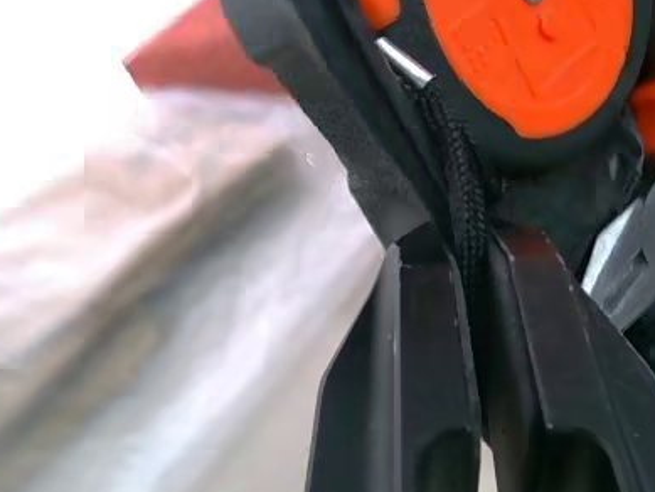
<question>Depth reading at the point at (479,145), in mm?</question>
<answer>It's 89 mm away.</answer>
<question>Compare the depth of the point at (34,267) and the point at (544,359); which is closer to the camera?</question>
<answer>The point at (544,359) is closer.</answer>
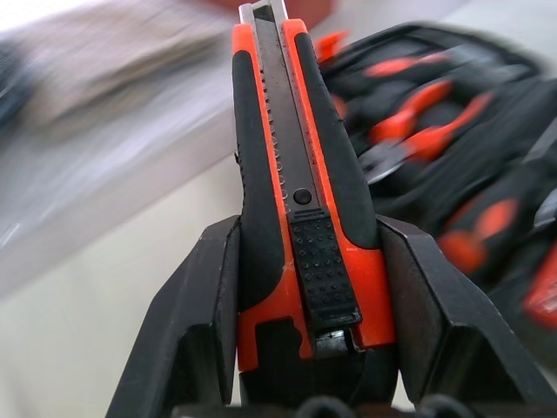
<question>Depth reading at the utility knife at (292,165), in mm?</question>
<answer>It's 102 mm away.</answer>
<question>Compare the depth of the point at (327,134) and the point at (67,73); which is closer to the camera?</question>
<answer>The point at (327,134) is closer.</answer>
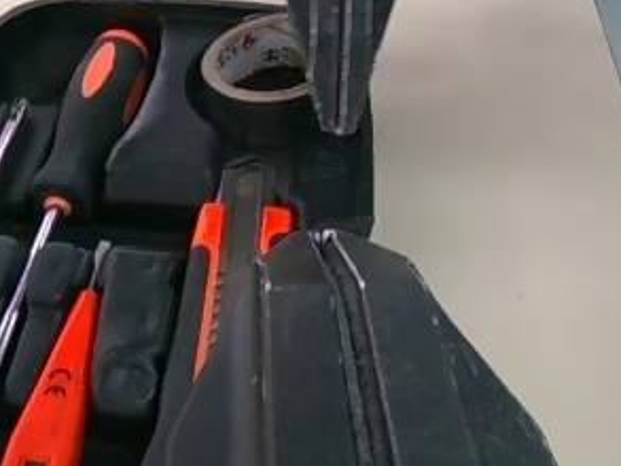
<question>Depth reading at the tape roll at (257,62), in mm?</question>
<answer>It's 293 mm away.</answer>
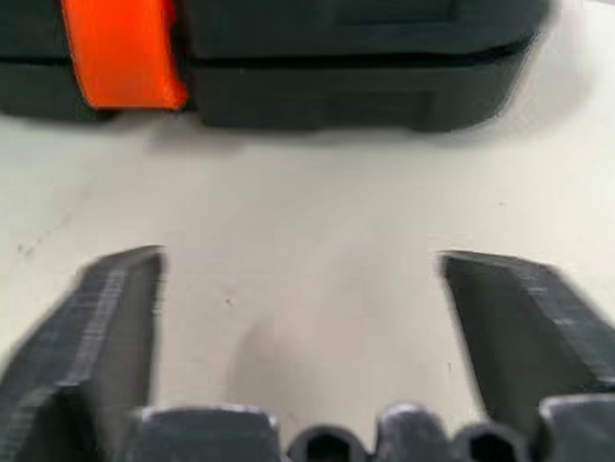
<question>Depth reading at the latch at (117,39), in mm?</question>
<answer>It's 144 mm away.</answer>
